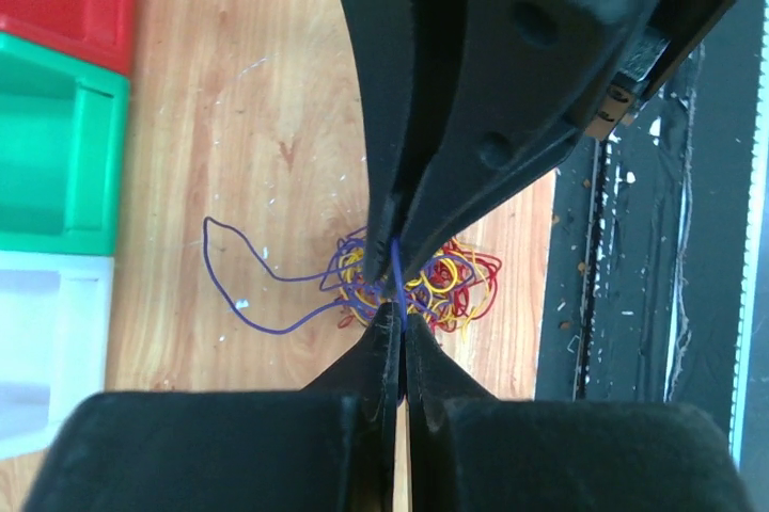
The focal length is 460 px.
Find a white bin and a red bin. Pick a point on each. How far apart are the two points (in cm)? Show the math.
White bin: at (28, 299), depth ≈ 32.7 cm
Red bin: at (81, 27), depth ≈ 28.7 cm
Offset in the image plane ≈ 18.8 cm
Depth offset = 32.7 − 28.7 = 4.0 cm
Total distance = √(offset in the image plane² + depth offset²) = √(18.8² + 4.0²) = 19.2 cm
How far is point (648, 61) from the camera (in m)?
0.098
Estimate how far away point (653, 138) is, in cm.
35.7
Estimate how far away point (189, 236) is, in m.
0.336
